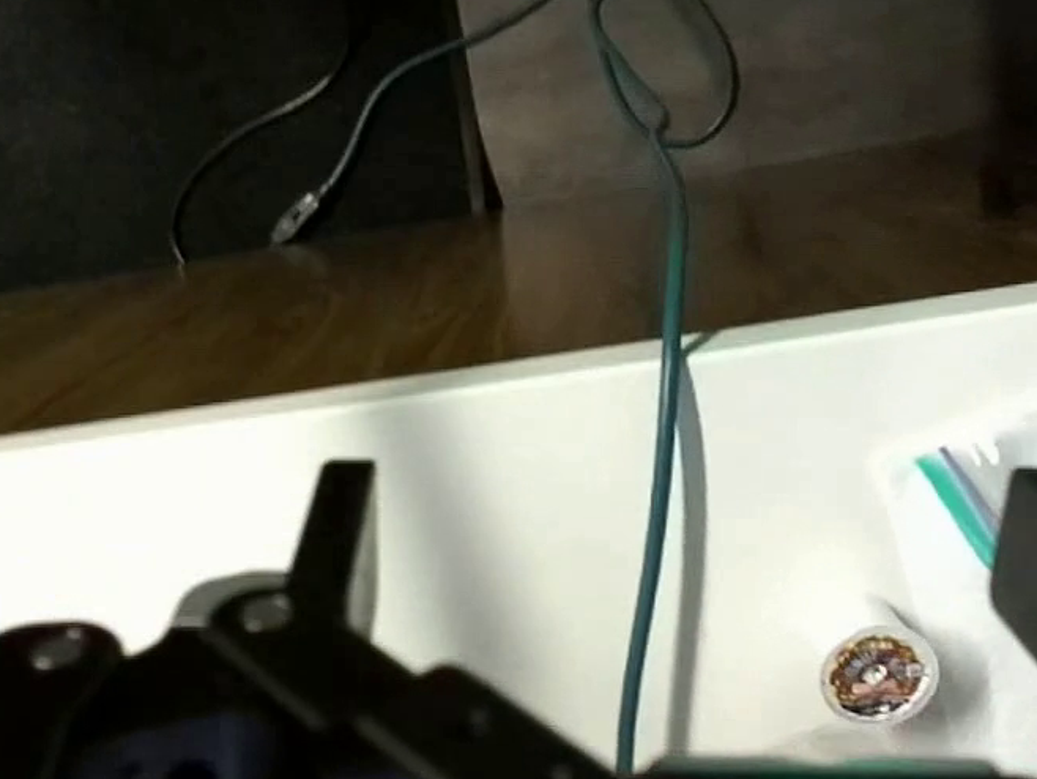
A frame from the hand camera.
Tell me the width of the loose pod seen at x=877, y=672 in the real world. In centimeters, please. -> 4.9 centimetres
